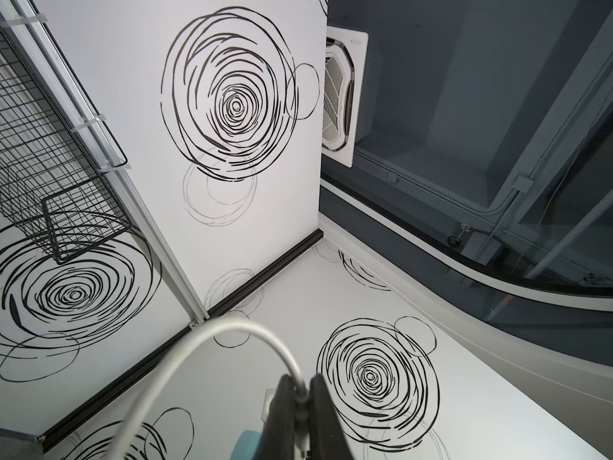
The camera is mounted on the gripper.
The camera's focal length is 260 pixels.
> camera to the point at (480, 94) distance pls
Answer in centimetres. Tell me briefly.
Seen from the camera, the point at (480, 94) lies at a depth of 164.0 cm.
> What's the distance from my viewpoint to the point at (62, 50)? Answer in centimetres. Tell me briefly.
The camera is separated from the point at (62, 50) by 33.4 cm.
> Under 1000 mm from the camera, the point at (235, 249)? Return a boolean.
true
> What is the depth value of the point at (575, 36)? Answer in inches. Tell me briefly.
The point at (575, 36) is at a depth of 49.1 in.
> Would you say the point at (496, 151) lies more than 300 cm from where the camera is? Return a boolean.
false
